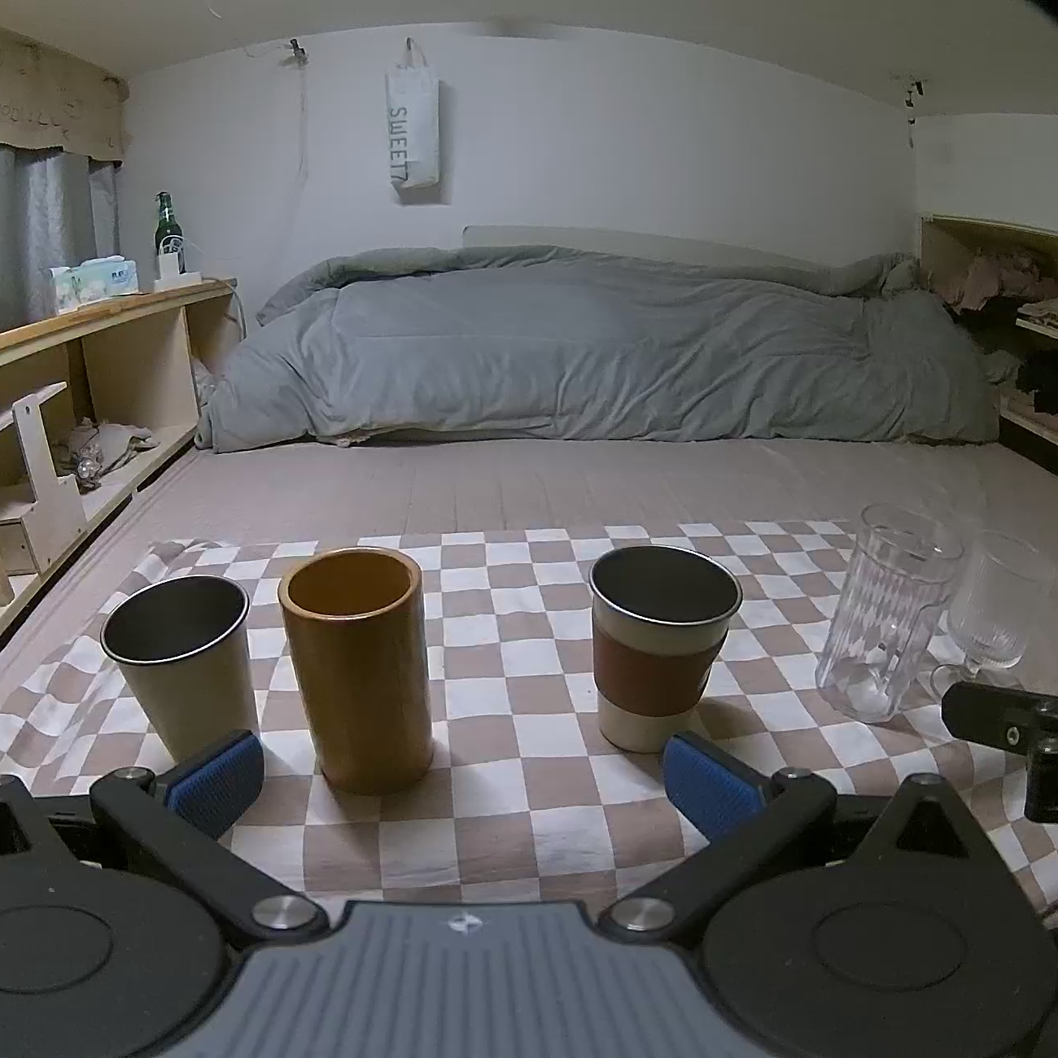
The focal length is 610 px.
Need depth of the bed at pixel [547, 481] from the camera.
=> Approx. 92.3 cm
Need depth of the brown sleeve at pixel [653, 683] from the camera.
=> Approx. 30.3 cm
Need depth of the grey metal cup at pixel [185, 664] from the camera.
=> Approx. 26.6 cm
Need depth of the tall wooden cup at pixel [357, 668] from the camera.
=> Approx. 27.5 cm
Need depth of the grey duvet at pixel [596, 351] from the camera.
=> Approx. 107.6 cm
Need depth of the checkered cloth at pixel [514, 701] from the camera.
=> Approx. 38.4 cm
